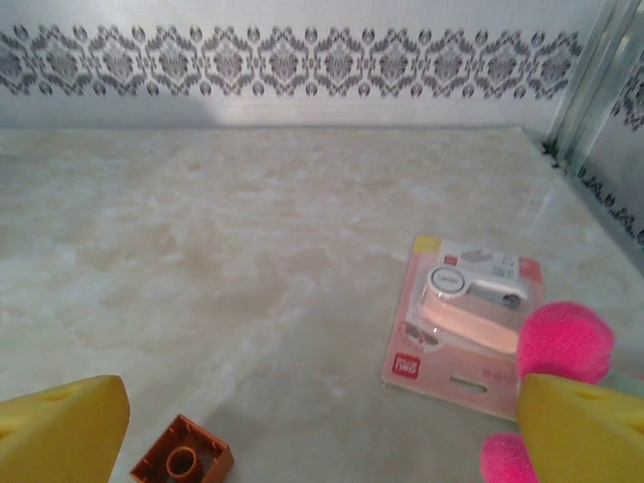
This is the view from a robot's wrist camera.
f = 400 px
**Question:** How far is the pink-and-teal plush toy at pixel (564, 342) from the end effector fingertips, in mm? Just the number.
**Answer:** 132

**Question:** How far across, left or right, is the pink-white packet at pixel (463, 322) from the jaws, in mm? Just the number. Use signs: + is right.
**Answer:** +86

**Question:** What is the distance that the fingertips are from the brown-orange brick at pixel (181, 463), in mm? Just the number.
**Answer:** 129

**Question:** How deep is the pink-white packet at pixel (463, 322) relative to the fingertips, in the gripper's pointing direction, in mm? Just the number.
**Answer:** 128

